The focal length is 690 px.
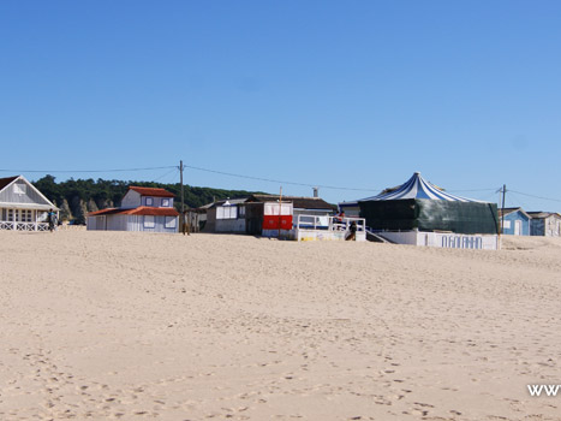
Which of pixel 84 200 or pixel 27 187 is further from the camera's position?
pixel 84 200

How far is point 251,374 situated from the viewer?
7.37 meters

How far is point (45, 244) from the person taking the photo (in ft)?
73.7

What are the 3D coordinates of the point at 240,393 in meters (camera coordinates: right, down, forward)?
(-0.38, 1.72, 6.49)

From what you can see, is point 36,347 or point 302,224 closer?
point 36,347

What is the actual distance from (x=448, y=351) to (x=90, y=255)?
13576 millimetres

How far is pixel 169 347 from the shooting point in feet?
29.0

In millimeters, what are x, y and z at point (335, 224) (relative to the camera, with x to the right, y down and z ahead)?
(2361, 601, 30331)

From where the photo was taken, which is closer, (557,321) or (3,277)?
(557,321)

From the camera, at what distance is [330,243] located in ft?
90.8

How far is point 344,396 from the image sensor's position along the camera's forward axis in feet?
21.2

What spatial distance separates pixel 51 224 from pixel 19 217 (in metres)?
10.0

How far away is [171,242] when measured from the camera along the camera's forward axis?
25.3 m

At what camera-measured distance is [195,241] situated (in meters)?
26.0

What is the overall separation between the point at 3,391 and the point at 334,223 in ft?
85.8

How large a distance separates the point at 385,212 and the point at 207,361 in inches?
1057

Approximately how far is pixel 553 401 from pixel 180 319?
6.28 metres

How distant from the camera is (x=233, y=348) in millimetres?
8928

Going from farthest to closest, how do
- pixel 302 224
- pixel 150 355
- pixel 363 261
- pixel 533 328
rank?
pixel 302 224, pixel 363 261, pixel 533 328, pixel 150 355

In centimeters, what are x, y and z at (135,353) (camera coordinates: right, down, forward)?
(-179, 175, 837)

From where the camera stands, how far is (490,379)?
24.2 ft

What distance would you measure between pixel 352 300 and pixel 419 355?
589 cm

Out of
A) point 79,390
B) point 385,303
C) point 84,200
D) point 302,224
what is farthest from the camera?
point 84,200
